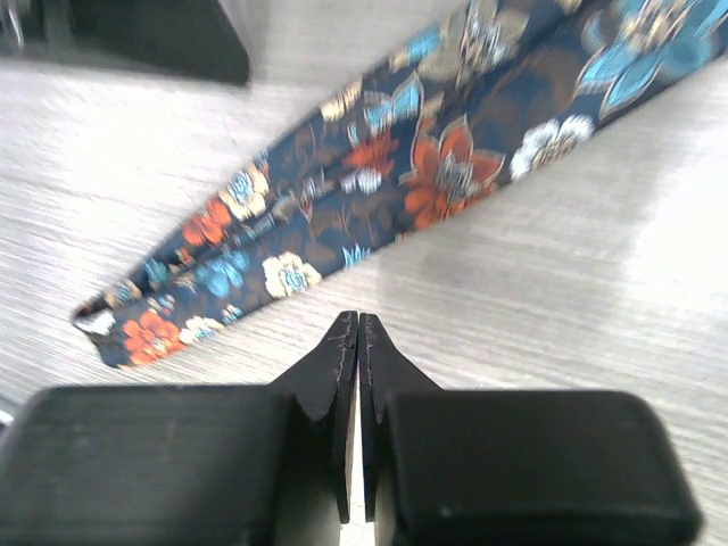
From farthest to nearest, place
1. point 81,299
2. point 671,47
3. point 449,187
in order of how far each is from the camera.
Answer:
point 81,299
point 449,187
point 671,47

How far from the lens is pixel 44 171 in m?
0.24

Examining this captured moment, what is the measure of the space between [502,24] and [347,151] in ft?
0.22

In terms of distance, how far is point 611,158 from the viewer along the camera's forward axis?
139 mm

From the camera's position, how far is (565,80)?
124mm

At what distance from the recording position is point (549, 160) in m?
0.14

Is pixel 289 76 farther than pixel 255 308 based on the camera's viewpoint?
No

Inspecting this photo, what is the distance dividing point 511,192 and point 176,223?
153 millimetres

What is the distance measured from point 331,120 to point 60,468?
6.13 inches

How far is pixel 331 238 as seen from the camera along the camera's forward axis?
0.562 ft

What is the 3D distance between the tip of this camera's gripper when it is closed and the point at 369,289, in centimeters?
3.6

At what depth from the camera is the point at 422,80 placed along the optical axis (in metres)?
0.15

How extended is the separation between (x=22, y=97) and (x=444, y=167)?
22.6 cm

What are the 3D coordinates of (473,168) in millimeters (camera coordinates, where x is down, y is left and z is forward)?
(-33, -35, 144)

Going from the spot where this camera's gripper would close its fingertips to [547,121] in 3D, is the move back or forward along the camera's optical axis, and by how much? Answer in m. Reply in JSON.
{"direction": "back", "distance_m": 0.019}

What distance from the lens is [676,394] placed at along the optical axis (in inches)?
5.95

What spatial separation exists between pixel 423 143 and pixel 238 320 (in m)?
0.12

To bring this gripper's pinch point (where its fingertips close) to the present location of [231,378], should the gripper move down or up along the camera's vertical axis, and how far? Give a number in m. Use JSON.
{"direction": "down", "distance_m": 0.036}

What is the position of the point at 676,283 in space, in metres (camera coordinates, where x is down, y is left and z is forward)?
(0.004, -0.100, 0.142)

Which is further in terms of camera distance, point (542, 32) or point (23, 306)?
point (23, 306)

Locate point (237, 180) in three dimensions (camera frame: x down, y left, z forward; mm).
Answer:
(-39, 55, 190)

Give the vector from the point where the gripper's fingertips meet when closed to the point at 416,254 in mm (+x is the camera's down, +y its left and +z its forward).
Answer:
(-25, -22, 23)

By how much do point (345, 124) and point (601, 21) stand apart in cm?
8.7

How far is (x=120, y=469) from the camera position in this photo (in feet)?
0.10

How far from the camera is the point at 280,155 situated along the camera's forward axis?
0.591 feet

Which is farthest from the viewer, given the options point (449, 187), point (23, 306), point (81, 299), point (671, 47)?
point (23, 306)

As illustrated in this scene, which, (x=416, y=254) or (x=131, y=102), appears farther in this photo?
(x=131, y=102)
